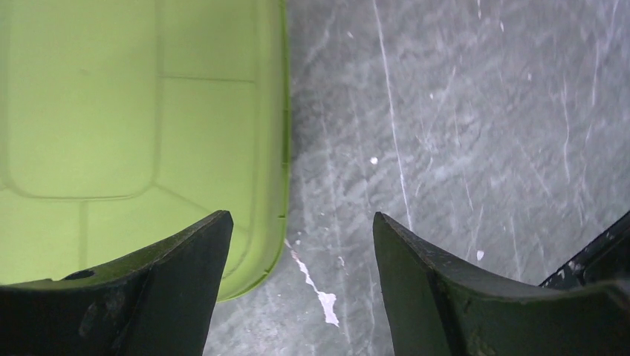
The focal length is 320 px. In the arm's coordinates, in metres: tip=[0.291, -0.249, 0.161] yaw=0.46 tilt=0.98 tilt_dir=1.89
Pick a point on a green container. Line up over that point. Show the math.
Green container: at (145, 130)
Spot straight below the gripper: (272, 210)
Offset right in the picture ≈ -0.092 m
Offset up in the picture ≈ 0.053 m
Picture right, in the arm's axes = (cos(yaw), sin(yaw)) = (cos(0.46), sin(0.46)) = (0.896, 0.444)
Picture up, in the arm's axes = (-sin(yaw), cos(yaw)) = (-0.444, 0.896)
Move = offset right × picture right + offset up × picture up = -0.092 × (0.896, 0.444) + 0.053 × (-0.444, 0.896) = (-0.106, 0.007) m
New position = tip + move = (0.291, -0.249) + (-0.106, 0.007) = (0.185, -0.242) m
Distance to move = √((-0.106)² + 0.007²) = 0.106 m
Lined up before moving (within 0.02 m)? 0.106 ≥ 0.02, so no
